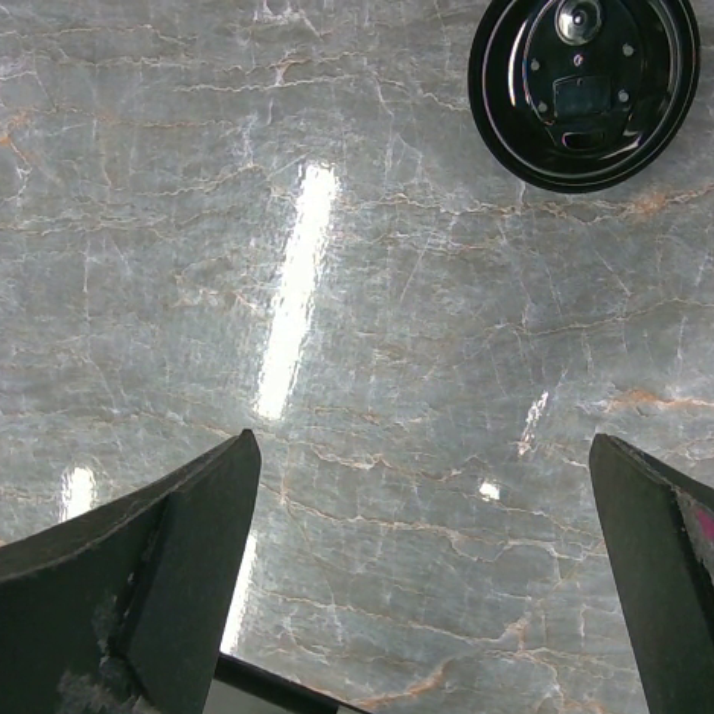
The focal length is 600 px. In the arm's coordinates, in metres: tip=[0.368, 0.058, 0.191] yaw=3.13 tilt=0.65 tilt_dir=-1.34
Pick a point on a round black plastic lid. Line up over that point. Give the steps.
Round black plastic lid: pixel (580, 84)
Spot straight below the gripper: (484, 326)
Gap right in the picture ≈ 0.042 m
Gap up in the picture ≈ 0.111 m
Picture right, in the arm's axes = (cos(yaw), sin(yaw)) = (cos(3.13), sin(3.13)) = (-1.000, 0.012)
Picture up, in the arm's axes = (-sin(yaw), cos(yaw)) = (-0.012, -1.000)
Move = gap right × picture right + gap up × picture up = 0.042 × (-1.000, 0.012) + 0.111 × (-0.012, -1.000) = (-0.043, -0.110) m
Target = tip + move = (0.368, 0.058) + (-0.043, -0.110) = (0.325, -0.052) m
Length of the move = √((-0.043)² + (-0.110)²) = 0.118 m
Lined up to begin with (within 0.02 m)? 0.118 ≥ 0.02, so no
